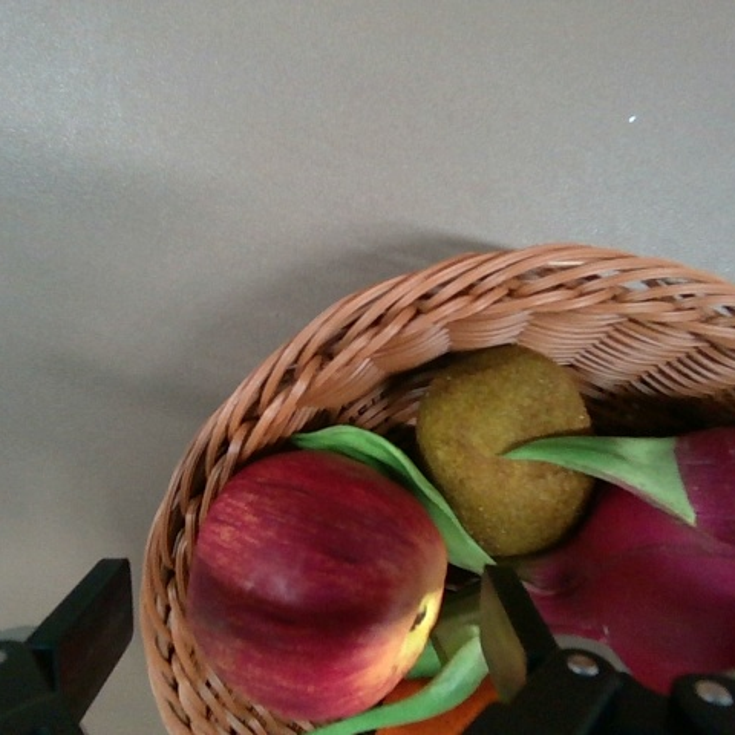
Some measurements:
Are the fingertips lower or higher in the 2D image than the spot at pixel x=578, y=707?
The fingertips are higher in the 2D image.
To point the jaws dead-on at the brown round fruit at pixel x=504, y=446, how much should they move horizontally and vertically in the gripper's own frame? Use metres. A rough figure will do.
It's 0.06m to the right and 0.04m up in the gripper's frame.
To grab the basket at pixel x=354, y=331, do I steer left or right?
For the basket at pixel x=354, y=331, it's right.
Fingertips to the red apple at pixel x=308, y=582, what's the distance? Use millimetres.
Distance is 23mm.
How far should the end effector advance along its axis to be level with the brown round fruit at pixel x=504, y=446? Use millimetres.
Roughly 15mm.
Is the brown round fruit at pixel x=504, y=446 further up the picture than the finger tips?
Yes.
